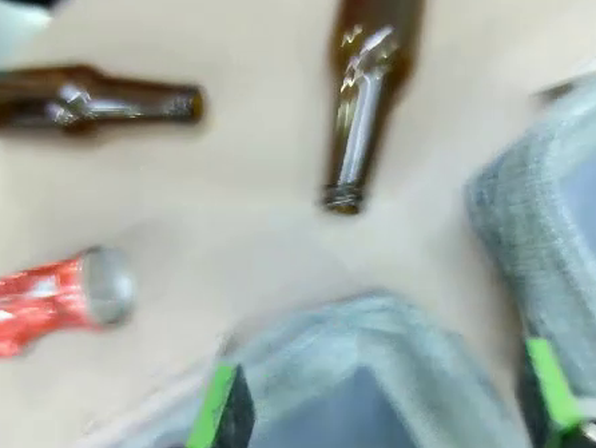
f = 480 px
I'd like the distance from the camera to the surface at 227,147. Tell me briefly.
Approximately 30.6 cm.
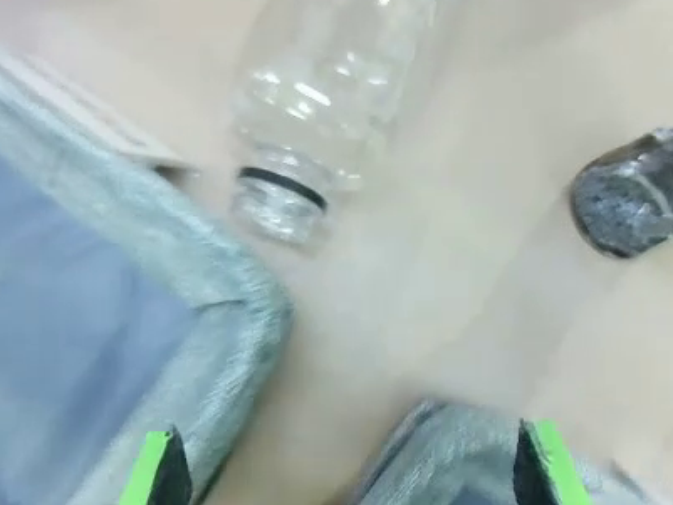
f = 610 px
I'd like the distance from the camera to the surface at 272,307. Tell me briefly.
Approximately 19.5 cm.
